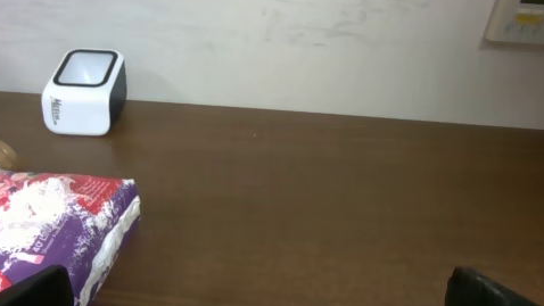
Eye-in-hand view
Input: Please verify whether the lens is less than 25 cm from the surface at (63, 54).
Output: no
